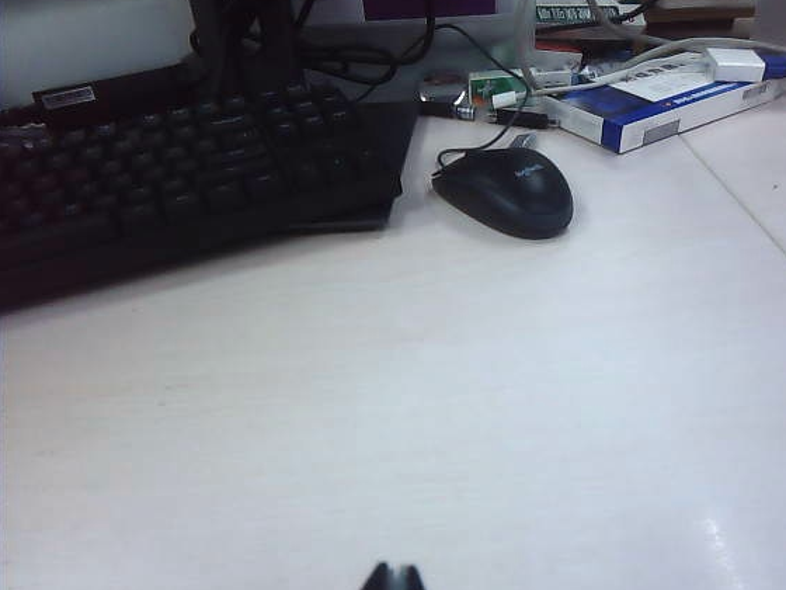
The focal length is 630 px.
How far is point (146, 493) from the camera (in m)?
0.26
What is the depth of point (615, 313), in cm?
33.5
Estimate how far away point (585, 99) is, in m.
0.52
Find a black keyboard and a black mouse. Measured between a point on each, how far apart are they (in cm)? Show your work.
Black keyboard: at (167, 163), depth ≈ 40.4 cm
Black mouse: at (510, 193), depth ≈ 39.1 cm
Offset in the image plane ≈ 21.6 cm
Depth offset = 40.4 − 39.1 = 1.3 cm
Straight-line distance = √(offset in the image plane² + depth offset²) = √(21.6² + 1.3²) = 21.6 cm
